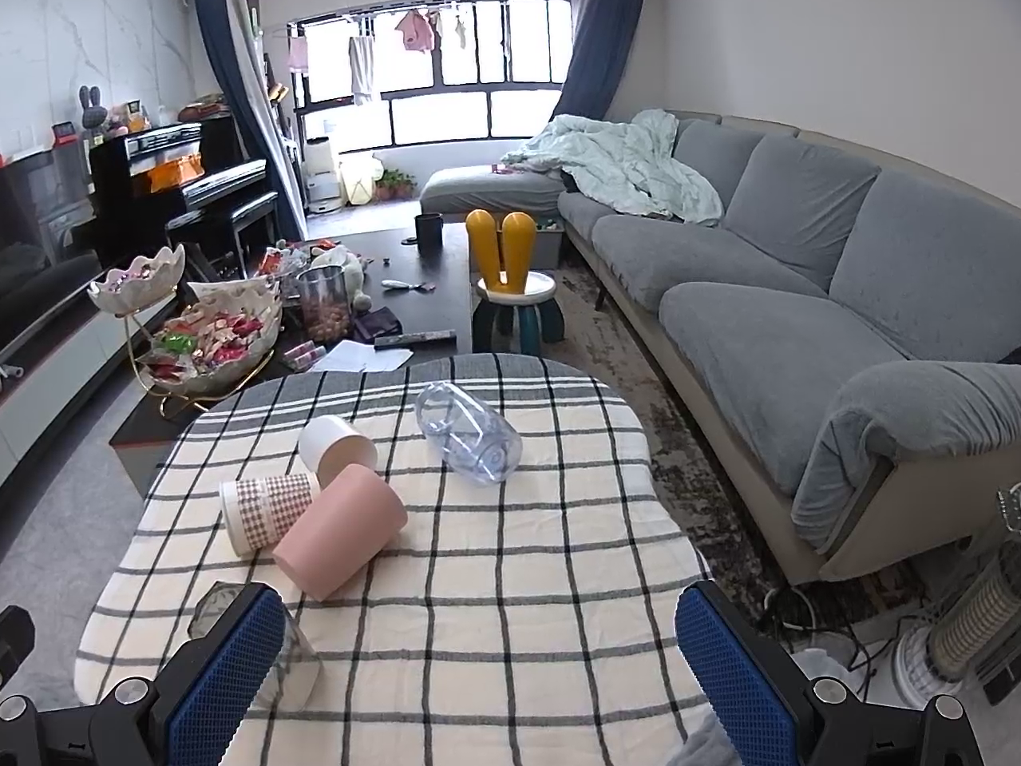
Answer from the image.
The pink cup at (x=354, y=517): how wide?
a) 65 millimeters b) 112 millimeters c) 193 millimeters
a
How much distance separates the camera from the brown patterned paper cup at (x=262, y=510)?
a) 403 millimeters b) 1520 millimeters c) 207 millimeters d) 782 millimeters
a
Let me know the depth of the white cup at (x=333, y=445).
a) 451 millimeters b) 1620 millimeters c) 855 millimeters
a
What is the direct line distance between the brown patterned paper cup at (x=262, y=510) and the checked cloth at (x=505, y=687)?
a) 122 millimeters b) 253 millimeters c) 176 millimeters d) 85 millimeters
b
